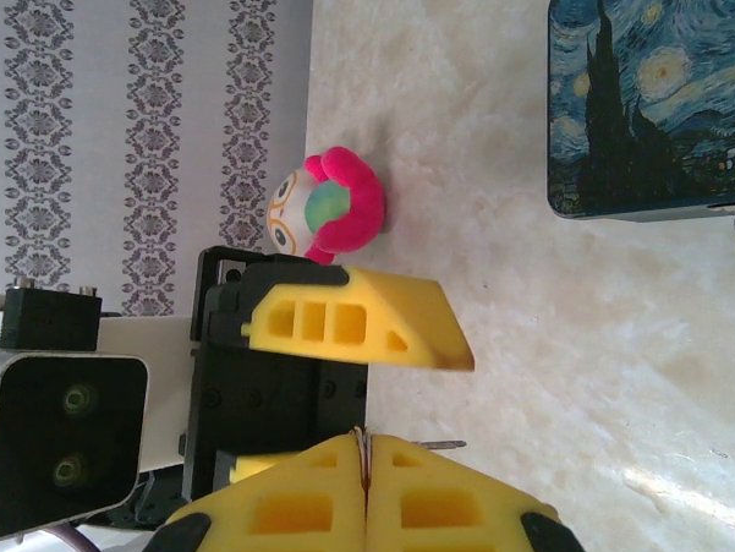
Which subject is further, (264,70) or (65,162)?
(264,70)

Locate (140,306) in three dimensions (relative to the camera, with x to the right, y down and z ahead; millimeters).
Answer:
(-326, 44, 679)

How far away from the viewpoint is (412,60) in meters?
0.496

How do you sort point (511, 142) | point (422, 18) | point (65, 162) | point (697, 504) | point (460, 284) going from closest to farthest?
1. point (697, 504)
2. point (511, 142)
3. point (460, 284)
4. point (422, 18)
5. point (65, 162)

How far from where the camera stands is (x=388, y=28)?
53.3 cm

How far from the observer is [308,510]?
72 millimetres

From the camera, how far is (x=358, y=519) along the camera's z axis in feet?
0.206

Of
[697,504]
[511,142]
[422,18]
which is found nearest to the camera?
[697,504]

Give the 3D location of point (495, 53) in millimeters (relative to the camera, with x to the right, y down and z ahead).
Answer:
(107, -185, 401)

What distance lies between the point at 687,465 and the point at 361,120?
0.468 metres

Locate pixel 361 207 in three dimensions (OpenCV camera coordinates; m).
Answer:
(-0.007, -0.072, 0.505)

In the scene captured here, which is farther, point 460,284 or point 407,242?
point 407,242

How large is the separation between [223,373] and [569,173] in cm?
20.5

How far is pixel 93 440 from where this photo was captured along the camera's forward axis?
0.127 metres

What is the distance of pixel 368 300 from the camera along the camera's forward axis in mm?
127

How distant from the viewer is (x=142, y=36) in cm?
64.5

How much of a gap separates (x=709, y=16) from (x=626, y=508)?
27.4 cm

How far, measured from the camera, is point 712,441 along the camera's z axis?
26.4cm

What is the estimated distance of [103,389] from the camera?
12.9cm

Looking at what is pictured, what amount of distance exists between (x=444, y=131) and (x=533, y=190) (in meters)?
0.125

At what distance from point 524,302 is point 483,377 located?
0.077m

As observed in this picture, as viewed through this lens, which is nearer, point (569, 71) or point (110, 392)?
point (110, 392)

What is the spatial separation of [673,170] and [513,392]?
0.219 m
